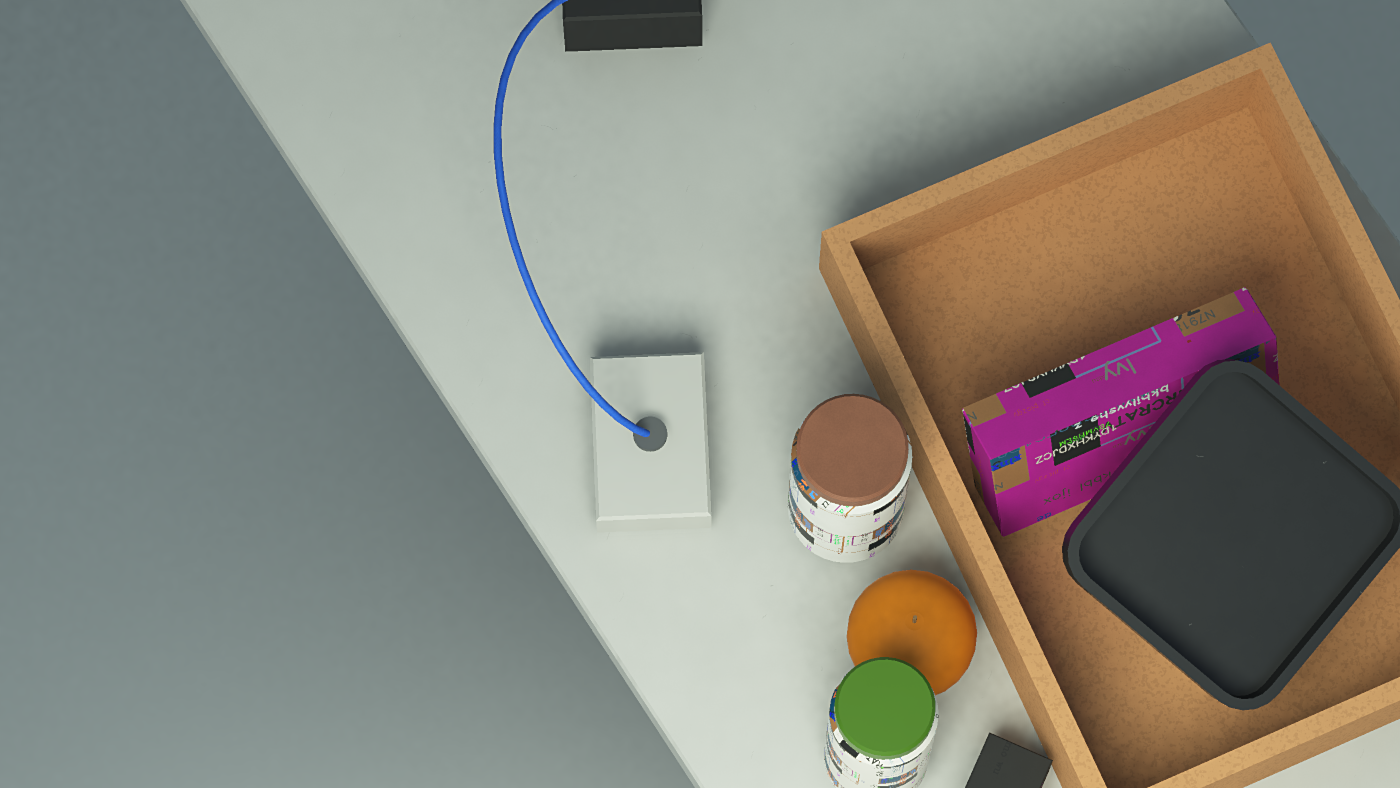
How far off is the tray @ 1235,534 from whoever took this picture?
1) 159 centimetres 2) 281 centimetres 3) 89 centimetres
2
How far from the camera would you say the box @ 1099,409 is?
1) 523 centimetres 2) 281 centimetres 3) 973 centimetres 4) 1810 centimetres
2
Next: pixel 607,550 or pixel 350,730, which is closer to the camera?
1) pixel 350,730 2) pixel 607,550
2
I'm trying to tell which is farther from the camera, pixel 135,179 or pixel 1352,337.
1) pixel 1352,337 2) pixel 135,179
2
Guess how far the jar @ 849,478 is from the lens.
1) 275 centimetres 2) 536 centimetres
1
